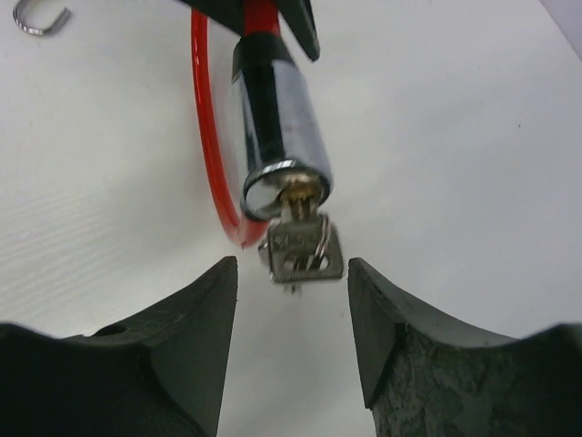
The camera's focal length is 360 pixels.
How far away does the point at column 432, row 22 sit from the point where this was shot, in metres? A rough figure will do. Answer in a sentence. The point at column 432, row 22 sits about 0.39 m away.
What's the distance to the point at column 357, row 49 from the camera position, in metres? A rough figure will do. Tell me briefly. Roughly 0.35 m.
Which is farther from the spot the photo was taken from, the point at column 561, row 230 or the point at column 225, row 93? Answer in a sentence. The point at column 561, row 230 lies farther out.
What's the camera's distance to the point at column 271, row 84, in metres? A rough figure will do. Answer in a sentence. It's about 0.10 m away.
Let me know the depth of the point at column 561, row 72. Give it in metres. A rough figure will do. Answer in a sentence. I'd estimate 0.43 m.
